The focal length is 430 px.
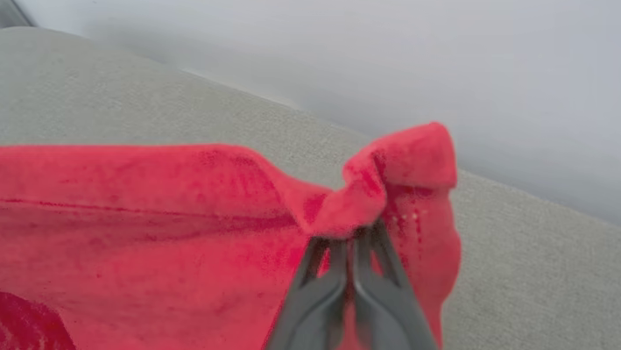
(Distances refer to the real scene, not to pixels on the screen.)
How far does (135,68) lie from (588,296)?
54.6cm

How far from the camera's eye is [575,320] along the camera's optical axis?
0.323m

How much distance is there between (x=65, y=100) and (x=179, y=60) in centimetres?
29.8

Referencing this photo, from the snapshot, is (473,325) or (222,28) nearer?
(473,325)

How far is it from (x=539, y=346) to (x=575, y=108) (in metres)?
0.283

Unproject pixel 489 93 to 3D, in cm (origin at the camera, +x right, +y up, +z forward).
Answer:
(21.3, 9.8, 50.4)

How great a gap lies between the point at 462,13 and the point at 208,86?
29.6cm

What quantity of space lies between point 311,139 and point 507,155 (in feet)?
0.936

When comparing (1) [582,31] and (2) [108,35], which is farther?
(2) [108,35]

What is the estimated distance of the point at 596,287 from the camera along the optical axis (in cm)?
34.0

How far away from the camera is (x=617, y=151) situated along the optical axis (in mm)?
477

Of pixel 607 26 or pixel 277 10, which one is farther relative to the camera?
pixel 277 10

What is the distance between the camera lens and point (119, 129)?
18.87 inches

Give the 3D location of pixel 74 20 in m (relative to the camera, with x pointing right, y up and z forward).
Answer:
(-0.452, 0.295, 0.866)

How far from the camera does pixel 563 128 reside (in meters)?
0.490

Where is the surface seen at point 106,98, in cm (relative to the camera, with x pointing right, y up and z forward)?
(-23.4, 8.7, 51.5)

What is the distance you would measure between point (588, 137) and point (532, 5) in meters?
0.180

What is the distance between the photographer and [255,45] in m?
0.650

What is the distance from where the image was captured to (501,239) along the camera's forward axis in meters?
0.372

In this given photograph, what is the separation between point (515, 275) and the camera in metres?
0.349

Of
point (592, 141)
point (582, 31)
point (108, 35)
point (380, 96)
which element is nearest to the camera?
point (582, 31)

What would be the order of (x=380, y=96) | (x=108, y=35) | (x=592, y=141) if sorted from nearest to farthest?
(x=592, y=141), (x=380, y=96), (x=108, y=35)

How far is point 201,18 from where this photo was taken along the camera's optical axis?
0.666 metres
